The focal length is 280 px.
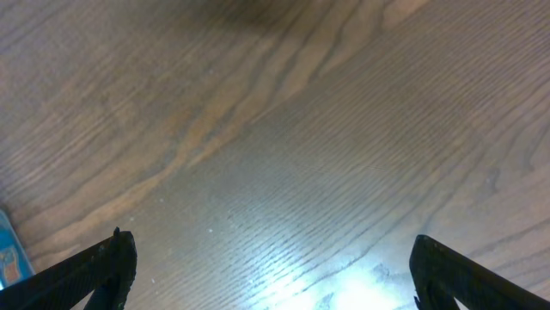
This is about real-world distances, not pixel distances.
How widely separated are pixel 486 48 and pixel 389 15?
9.1cm

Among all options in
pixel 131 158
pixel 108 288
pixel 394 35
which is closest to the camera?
pixel 108 288

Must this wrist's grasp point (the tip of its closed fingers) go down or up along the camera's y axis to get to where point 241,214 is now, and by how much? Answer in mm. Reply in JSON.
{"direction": "down", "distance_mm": 25}

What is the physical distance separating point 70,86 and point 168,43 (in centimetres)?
10.6

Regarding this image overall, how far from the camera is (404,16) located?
245 millimetres

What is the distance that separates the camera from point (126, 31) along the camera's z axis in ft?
0.848

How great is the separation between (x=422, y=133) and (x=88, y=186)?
0.326m

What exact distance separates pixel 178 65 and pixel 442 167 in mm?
263

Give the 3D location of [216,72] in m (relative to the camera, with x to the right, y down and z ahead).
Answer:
(-0.052, -0.075, 0.259)

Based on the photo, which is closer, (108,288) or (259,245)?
(108,288)

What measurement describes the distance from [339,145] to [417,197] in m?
0.089

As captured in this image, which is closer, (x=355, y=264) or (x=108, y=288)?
(x=108, y=288)

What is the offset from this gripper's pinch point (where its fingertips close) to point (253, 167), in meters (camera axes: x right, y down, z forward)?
(-0.018, -0.022, 0.171)

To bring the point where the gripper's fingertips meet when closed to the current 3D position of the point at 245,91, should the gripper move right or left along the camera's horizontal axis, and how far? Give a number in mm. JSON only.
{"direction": "left", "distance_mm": 25}

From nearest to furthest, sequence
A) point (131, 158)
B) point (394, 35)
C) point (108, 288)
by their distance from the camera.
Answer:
point (108, 288) < point (394, 35) < point (131, 158)

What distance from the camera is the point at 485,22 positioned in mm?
242

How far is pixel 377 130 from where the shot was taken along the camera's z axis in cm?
25.7

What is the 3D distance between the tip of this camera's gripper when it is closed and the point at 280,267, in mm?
197

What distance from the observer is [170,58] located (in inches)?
10.20

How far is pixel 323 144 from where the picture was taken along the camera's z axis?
0.261 metres

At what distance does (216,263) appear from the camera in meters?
0.279

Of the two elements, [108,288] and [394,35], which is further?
[394,35]

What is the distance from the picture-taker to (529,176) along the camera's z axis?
0.254 metres

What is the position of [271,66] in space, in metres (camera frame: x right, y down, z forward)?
(-0.001, -0.079, 0.255)

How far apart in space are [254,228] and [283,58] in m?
0.163

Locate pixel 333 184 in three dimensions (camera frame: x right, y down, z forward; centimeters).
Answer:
(5.7, 2.9, 26.4)

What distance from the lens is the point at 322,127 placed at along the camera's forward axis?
0.850 feet
